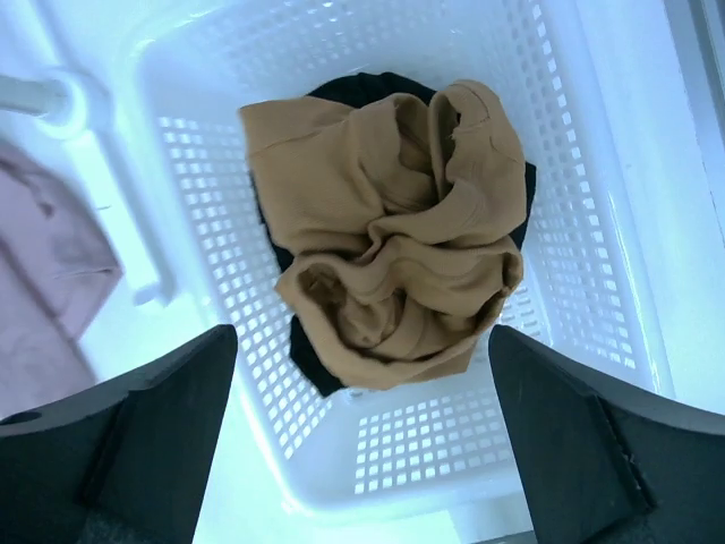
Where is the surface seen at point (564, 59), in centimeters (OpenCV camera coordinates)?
(11.5, -12.6, 25.4)

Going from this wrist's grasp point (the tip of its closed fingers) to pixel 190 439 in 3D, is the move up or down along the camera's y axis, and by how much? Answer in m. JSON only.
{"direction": "down", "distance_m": 0.021}

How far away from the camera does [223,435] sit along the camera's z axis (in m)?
0.419

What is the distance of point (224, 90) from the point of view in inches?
12.77

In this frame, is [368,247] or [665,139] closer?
[368,247]

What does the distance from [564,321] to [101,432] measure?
34.0 cm

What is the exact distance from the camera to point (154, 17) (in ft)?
0.869

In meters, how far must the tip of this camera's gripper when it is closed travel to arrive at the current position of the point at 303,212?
0.139

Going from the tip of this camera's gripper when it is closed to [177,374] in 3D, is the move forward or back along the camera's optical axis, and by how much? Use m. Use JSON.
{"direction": "back", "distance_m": 0.046}

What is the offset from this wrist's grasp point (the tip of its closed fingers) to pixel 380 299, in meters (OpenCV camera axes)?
(0.010, -0.005, 0.135)

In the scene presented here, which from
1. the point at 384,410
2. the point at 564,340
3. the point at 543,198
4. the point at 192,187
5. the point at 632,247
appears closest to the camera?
the point at 632,247

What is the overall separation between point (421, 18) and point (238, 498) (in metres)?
0.446

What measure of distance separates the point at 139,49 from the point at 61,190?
186mm

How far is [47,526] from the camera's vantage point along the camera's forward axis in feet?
0.212

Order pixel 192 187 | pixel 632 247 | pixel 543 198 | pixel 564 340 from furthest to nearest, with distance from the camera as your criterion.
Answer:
1. pixel 564 340
2. pixel 543 198
3. pixel 192 187
4. pixel 632 247

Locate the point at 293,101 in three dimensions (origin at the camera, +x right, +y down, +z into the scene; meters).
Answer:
(-0.046, -0.109, 0.276)

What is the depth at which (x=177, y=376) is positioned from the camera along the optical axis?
103 millimetres

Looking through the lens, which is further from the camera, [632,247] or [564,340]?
[564,340]

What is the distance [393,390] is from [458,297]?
146mm

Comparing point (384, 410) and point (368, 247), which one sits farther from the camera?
point (384, 410)

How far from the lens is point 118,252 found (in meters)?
0.382

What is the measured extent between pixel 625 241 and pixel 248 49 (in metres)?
0.270

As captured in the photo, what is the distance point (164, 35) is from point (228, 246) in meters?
0.136

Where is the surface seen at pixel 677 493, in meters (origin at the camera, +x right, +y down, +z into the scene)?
(0.043, 0.030, 0.061)

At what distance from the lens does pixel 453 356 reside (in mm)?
313

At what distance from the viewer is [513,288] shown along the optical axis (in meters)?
0.295

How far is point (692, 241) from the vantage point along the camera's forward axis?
0.346 meters
